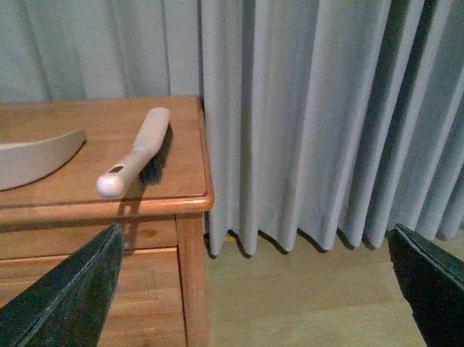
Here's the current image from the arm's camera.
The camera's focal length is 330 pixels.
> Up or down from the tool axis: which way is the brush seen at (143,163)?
Down.
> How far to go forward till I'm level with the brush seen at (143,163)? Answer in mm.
About 273 mm.
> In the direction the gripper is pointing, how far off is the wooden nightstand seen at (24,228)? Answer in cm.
About 24.4 cm.
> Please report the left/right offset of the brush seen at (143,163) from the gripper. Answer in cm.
11.1 cm left.
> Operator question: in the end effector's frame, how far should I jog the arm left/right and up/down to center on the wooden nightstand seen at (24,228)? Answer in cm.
27.2 cm left; 21.5 cm down.
